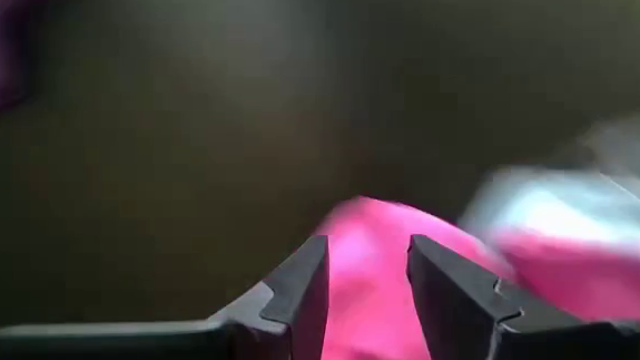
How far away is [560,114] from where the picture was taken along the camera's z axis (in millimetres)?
244

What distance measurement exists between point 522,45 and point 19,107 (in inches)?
14.39

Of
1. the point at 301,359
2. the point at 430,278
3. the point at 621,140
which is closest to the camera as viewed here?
the point at 301,359

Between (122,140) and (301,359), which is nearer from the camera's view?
(301,359)

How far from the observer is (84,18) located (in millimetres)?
270

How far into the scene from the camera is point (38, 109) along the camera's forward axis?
27.3cm

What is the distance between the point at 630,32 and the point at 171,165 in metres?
0.338

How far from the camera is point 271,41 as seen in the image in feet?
0.851

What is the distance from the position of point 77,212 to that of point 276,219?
0.148m

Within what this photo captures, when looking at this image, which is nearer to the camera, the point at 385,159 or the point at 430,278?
the point at 430,278

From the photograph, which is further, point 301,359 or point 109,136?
point 109,136

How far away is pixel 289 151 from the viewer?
25.9 cm

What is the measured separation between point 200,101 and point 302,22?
0.300ft

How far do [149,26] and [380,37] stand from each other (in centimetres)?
16.5

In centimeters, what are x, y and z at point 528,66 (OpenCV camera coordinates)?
(14.7, -8.0, 24.6)

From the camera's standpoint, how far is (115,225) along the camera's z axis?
0.885 feet

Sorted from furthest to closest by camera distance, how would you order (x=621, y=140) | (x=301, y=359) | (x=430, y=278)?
1. (x=621, y=140)
2. (x=430, y=278)
3. (x=301, y=359)

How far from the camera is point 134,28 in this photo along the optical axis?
0.267 m

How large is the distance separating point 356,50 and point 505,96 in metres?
0.110

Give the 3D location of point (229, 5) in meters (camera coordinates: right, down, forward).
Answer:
(-0.064, -0.124, 0.261)

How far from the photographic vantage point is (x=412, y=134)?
9.94 inches

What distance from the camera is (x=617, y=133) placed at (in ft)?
0.789

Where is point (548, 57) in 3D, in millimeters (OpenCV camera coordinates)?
(161, -86, 245)
